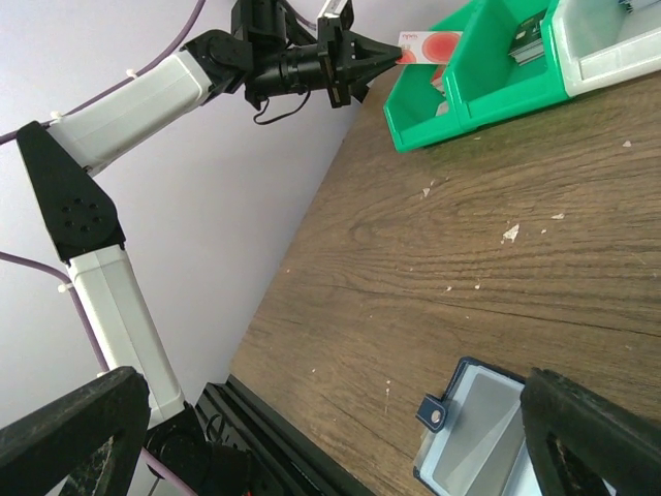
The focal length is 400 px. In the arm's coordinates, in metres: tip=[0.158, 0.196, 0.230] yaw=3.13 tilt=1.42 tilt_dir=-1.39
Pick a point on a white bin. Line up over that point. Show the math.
White bin: at (606, 59)
Spot straight below the gripper: below the picture
Offset right in the picture ≈ 0.143 m
Offset up in the picture ≈ 0.303 m
Picture right, in the arm's axes = (cos(yaw), sin(yaw)) = (cos(3.13), sin(3.13)) = (-1.000, 0.012)
Picture up, in the arm's axes = (-sin(yaw), cos(yaw)) = (-0.012, -1.000)
Move = offset right × picture right + offset up × picture up = 0.143 × (-1.000, 0.012) + 0.303 × (-0.012, -1.000) = (-0.147, -0.301) m
Goal = tip + move = (0.158, 0.196) + (-0.147, -0.301) = (0.011, -0.105) m
Length of the move = √((-0.147)² + (-0.301)²) = 0.335 m
Lined up already (within 0.02 m)? 0.335 ≥ 0.02, so no
